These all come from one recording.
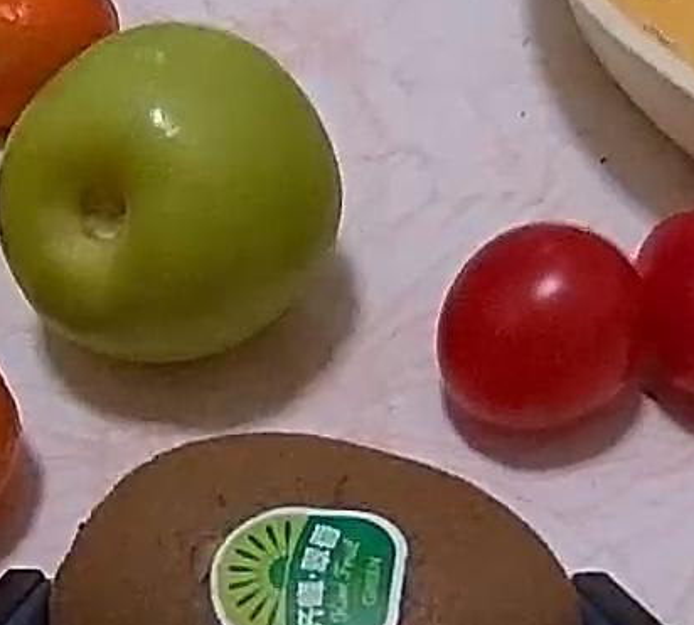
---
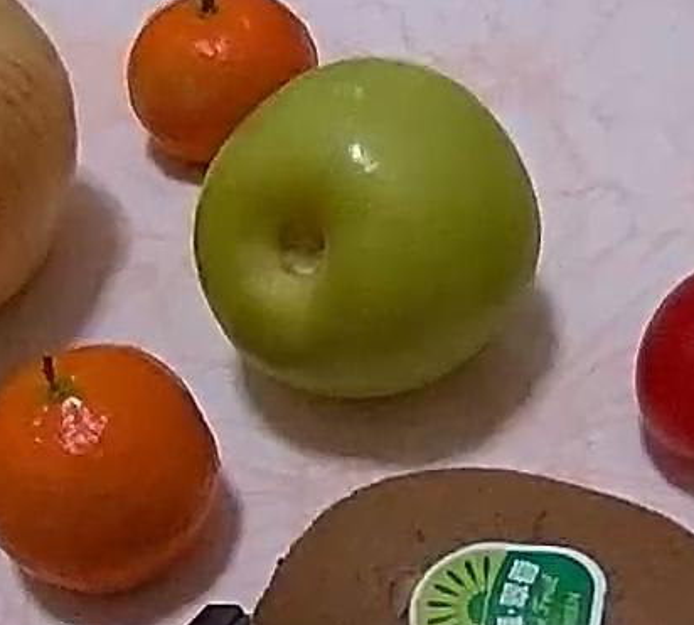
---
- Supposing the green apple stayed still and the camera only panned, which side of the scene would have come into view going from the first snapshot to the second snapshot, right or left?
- left
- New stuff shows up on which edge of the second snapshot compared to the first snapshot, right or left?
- left
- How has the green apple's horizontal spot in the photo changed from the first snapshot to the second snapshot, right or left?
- right
